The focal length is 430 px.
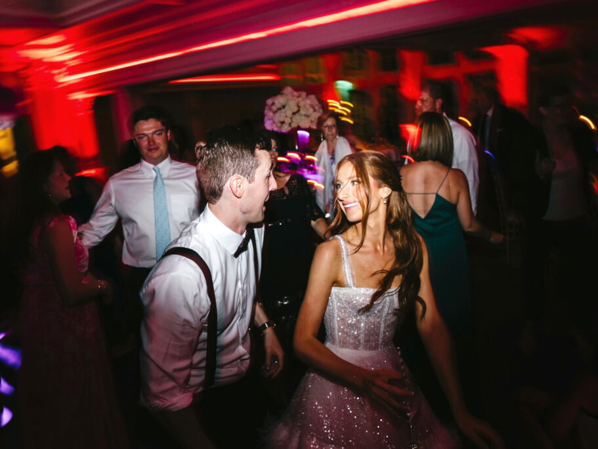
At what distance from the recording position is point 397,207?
1.67 metres

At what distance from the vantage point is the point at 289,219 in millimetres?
2672

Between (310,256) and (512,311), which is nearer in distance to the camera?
(310,256)

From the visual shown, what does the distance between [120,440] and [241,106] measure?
5.68 m

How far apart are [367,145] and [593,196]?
2478 mm

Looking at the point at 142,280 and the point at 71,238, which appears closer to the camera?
the point at 71,238

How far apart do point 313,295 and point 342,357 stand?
28 centimetres

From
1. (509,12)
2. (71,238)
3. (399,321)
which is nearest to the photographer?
(399,321)

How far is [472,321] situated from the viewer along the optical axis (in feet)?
9.18

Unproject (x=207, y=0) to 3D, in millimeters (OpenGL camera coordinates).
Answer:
(-957, 2330, -4511)

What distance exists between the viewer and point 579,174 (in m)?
3.34

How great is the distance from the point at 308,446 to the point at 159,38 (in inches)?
211

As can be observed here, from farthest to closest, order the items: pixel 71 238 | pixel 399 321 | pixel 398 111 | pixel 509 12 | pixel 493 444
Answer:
pixel 398 111 > pixel 509 12 > pixel 71 238 > pixel 399 321 > pixel 493 444

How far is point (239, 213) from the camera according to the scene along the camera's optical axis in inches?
61.4

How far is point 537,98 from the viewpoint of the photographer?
5219mm

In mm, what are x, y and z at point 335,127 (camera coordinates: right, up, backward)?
(351, 917, -4074)

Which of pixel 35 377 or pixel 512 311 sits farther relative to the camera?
pixel 512 311

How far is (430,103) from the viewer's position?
385cm

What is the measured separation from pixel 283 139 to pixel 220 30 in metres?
2.14

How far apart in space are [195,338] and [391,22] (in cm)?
284

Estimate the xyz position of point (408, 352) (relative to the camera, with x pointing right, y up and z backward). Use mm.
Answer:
(712, -831, -2770)

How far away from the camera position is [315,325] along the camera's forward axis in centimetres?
146

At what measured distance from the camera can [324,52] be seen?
4.01m
